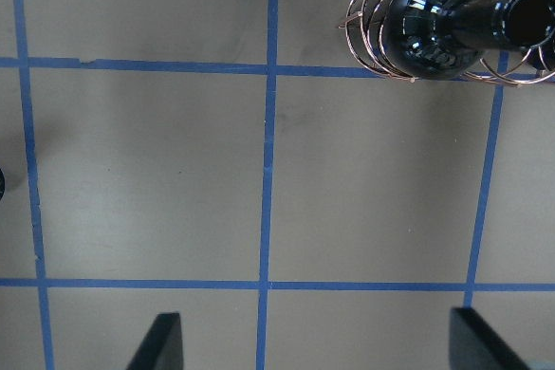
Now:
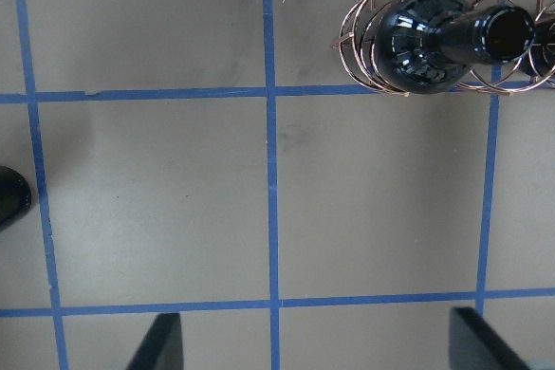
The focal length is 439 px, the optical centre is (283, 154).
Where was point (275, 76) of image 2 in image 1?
[277, 54]
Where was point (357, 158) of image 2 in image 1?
[355, 144]
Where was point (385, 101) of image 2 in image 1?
[388, 86]
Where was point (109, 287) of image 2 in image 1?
[96, 261]
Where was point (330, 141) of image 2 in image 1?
[329, 125]
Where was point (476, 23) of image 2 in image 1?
[497, 5]
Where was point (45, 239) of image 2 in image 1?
[32, 209]
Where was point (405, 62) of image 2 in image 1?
[415, 45]
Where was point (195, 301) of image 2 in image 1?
[184, 279]
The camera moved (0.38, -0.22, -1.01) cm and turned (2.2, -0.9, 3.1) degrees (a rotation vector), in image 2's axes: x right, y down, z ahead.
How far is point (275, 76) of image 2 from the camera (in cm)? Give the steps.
In image 1: (277, 54)
Lens distortion: small
Corrected for the turn = (277, 54) rotated by (-2.2, 0.9, -3.1) degrees = (279, 72)
Parallax in x = 279 − 275 = 4 px, too small to triangulate
Estimated depth ≈ 45.1 cm
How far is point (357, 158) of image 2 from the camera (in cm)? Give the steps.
In image 1: (355, 144)
Lens distortion: small
Corrected for the turn = (355, 144) rotated by (-2.2, 0.9, -3.1) degrees = (362, 157)
Parallax in x = 362 − 357 = 5 px, too small to triangulate
Estimated depth ≈ 47.0 cm
